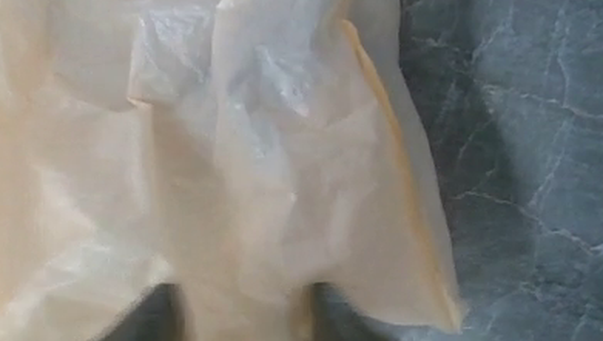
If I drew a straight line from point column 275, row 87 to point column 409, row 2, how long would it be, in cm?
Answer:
7.5 centimetres.
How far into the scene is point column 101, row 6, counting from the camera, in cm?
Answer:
17.4 centimetres.
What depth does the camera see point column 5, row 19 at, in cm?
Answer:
17.2 centimetres.
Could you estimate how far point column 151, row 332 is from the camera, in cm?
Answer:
10.9 centimetres.
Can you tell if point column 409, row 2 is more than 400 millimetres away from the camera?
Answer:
No.
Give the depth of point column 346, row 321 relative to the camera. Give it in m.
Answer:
0.116 metres.
